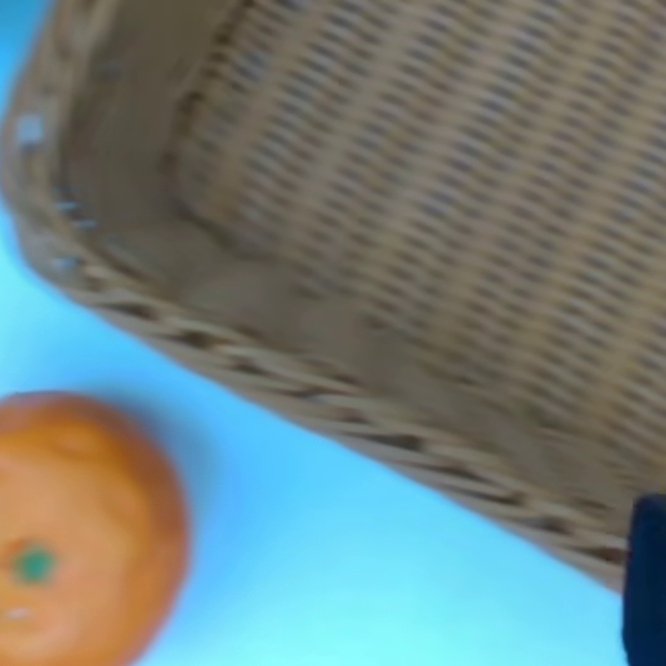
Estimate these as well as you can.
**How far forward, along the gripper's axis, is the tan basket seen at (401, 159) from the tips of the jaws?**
7.0 in.

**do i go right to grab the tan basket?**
Yep.

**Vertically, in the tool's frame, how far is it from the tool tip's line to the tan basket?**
Up by 0.1 in.

